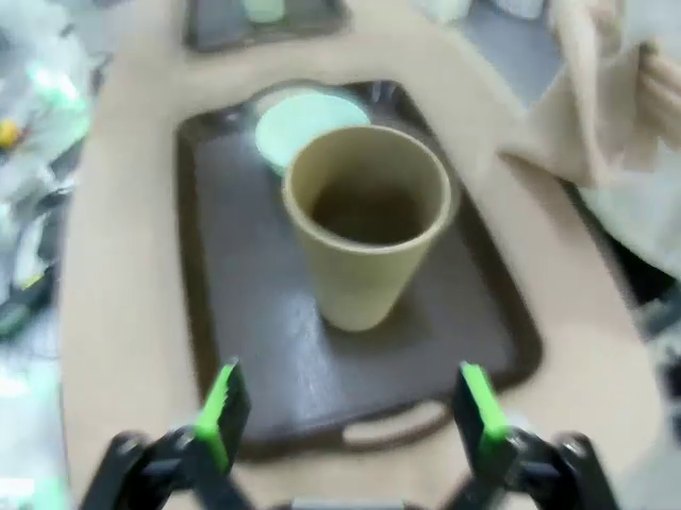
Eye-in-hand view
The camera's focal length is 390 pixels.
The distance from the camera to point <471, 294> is 34.3 cm.
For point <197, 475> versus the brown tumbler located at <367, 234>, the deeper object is the brown tumbler located at <367, 234>.
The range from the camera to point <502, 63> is 205.5 cm.
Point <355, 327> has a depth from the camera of 31.3 cm.
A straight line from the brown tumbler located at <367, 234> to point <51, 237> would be 55.6 cm long.
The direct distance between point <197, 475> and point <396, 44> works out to 63.3 cm.
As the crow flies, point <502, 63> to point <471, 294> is 233.2 cm.
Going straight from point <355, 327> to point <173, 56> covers 54.6 cm.
